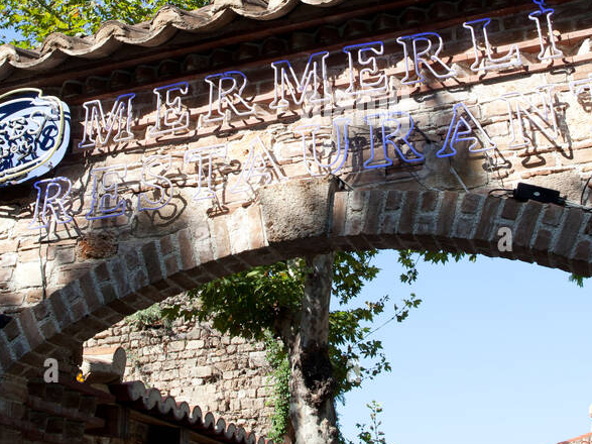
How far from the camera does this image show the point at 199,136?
563 centimetres

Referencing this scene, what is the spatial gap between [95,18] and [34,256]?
5253 millimetres

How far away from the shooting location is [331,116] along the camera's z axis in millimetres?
5298

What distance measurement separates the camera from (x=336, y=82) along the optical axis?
17.5ft

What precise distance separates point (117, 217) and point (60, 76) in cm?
119

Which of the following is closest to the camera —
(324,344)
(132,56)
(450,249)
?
(450,249)

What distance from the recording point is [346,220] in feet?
16.2

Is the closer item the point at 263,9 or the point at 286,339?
the point at 263,9

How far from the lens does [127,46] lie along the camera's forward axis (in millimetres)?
5710

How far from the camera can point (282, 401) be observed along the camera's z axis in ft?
39.3

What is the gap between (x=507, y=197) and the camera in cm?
460

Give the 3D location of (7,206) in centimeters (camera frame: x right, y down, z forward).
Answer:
(-198, -12, 598)

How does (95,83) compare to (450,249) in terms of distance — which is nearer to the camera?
(450,249)

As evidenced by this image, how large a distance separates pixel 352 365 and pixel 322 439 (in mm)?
1566

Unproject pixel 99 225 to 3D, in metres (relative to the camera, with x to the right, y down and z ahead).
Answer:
(-1.28, 0.02, 5.65)

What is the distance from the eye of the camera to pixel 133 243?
5.51 meters

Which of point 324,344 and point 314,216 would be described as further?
point 324,344

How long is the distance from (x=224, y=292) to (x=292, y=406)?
1.73 meters

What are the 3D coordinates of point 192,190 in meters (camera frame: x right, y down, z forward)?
(-0.66, -0.21, 5.49)

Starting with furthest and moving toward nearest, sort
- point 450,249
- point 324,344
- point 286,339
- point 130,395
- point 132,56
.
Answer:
point 286,339 > point 324,344 > point 130,395 > point 132,56 > point 450,249

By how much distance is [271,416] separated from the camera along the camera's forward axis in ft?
39.2

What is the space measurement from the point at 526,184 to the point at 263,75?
6.44ft

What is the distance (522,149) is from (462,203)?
0.47 meters
